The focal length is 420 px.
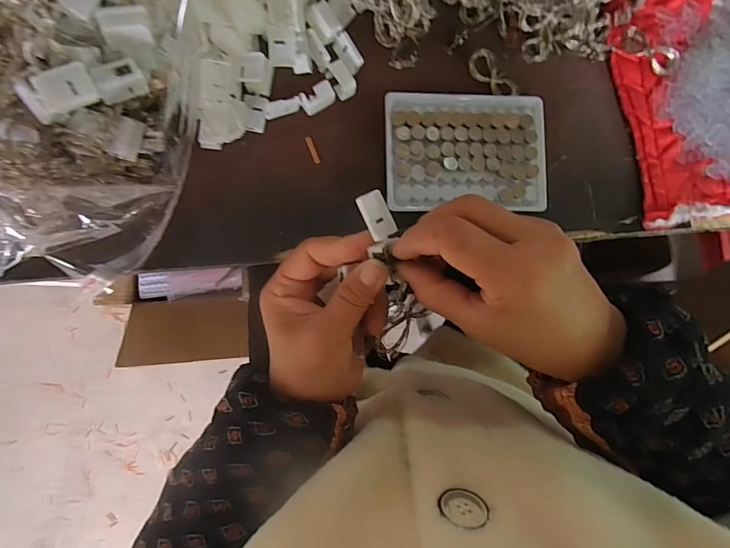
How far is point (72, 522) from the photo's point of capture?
0.998m

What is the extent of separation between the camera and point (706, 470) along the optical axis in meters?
0.238

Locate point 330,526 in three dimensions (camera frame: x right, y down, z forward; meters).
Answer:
(-0.017, 0.127, 0.213)

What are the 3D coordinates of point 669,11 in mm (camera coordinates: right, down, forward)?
(263, -227, 367)

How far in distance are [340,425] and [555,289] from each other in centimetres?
15.8

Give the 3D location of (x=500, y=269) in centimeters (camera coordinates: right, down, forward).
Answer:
(6.3, -0.2, 19.5)

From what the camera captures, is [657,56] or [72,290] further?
[72,290]

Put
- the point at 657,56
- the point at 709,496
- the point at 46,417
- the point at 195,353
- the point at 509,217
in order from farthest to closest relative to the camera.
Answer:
1. the point at 46,417
2. the point at 195,353
3. the point at 657,56
4. the point at 709,496
5. the point at 509,217

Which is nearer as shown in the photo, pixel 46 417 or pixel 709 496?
pixel 709 496

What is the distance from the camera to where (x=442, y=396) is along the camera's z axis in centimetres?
30.2

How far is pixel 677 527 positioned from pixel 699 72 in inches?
14.21

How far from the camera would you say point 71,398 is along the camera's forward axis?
981 mm

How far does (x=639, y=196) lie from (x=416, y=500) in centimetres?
31.1

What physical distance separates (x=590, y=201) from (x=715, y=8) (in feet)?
0.679

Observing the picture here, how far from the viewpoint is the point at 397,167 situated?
33.9cm

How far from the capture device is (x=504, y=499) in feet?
0.691

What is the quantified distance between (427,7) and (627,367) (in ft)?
0.955

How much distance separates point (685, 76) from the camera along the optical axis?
1.194ft

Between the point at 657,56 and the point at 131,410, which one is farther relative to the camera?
the point at 131,410

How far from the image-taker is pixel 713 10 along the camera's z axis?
373mm

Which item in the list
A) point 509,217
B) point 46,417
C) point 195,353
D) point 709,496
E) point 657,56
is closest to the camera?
point 509,217

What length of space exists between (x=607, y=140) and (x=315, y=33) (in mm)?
259

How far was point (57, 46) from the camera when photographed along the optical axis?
23.8 cm
